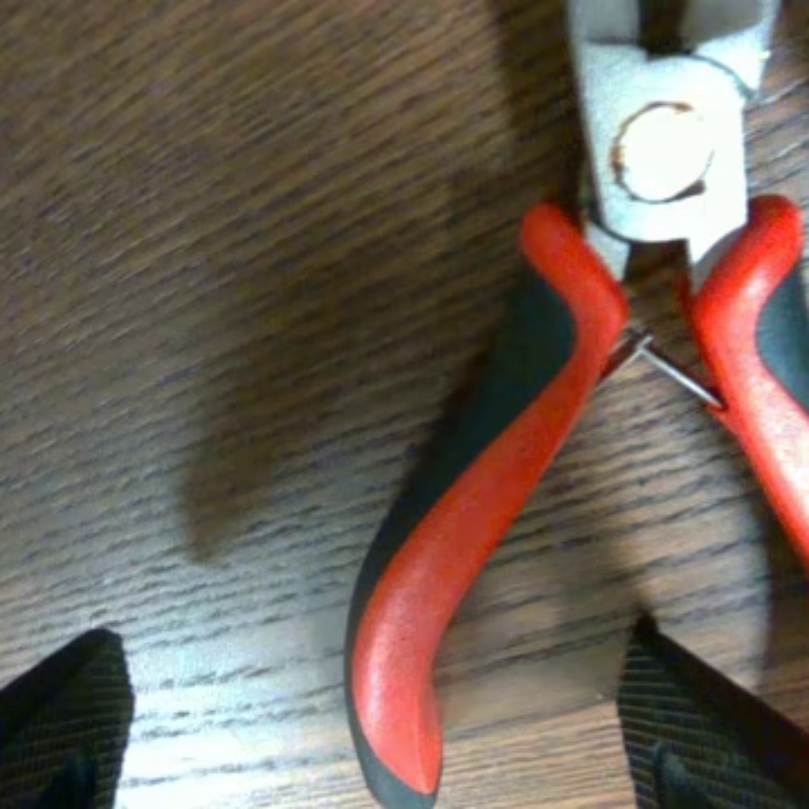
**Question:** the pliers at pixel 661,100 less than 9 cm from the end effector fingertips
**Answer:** yes

